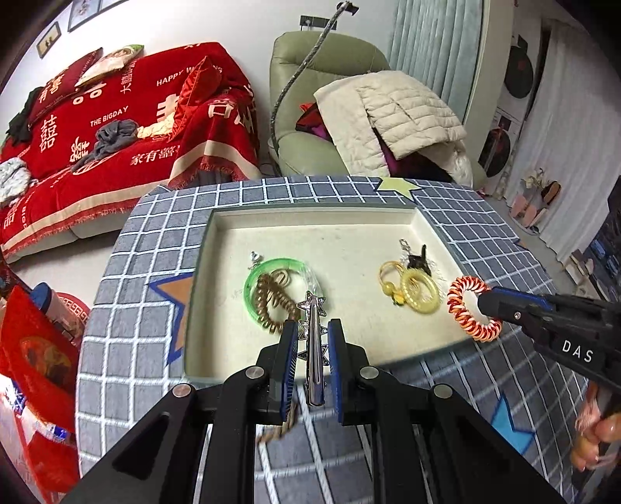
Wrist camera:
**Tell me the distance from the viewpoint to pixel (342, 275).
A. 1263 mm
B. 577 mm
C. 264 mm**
C. 264 mm

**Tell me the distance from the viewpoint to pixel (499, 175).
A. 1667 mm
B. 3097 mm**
A. 1667 mm

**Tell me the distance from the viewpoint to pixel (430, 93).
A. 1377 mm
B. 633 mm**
B. 633 mm

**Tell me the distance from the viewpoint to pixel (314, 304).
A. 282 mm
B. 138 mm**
B. 138 mm

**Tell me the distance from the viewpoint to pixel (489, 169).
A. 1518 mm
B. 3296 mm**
A. 1518 mm

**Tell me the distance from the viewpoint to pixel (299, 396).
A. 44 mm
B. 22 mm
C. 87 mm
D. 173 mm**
D. 173 mm

